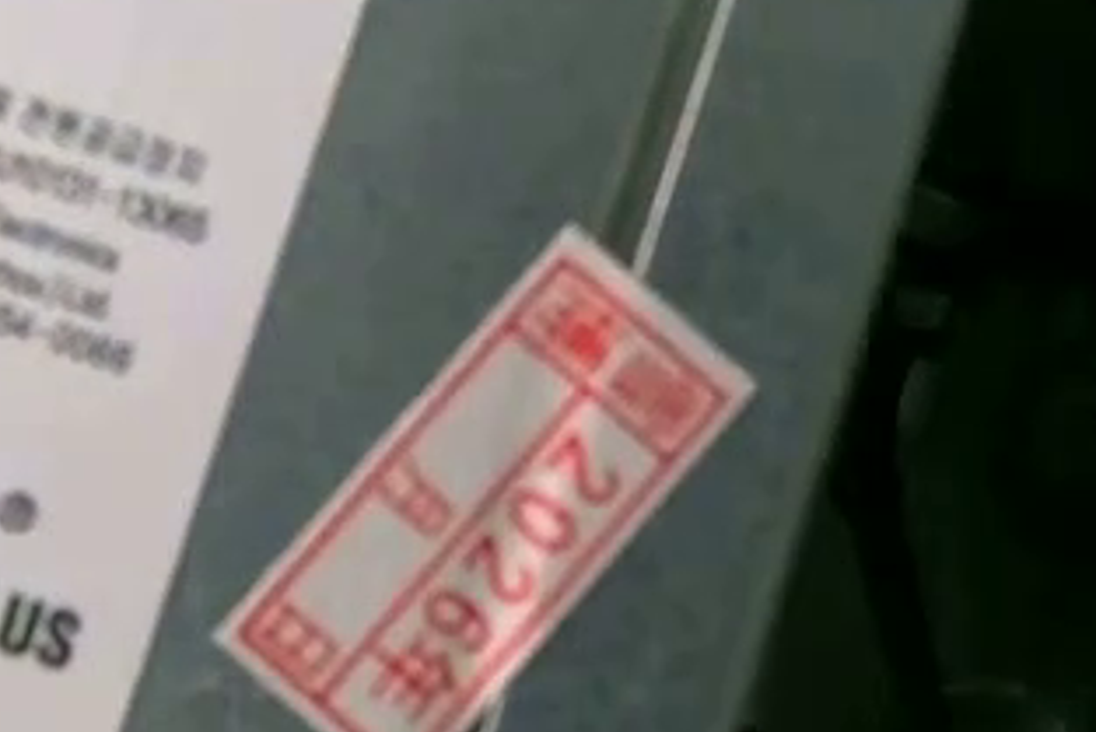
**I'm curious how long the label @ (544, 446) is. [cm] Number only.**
1.5

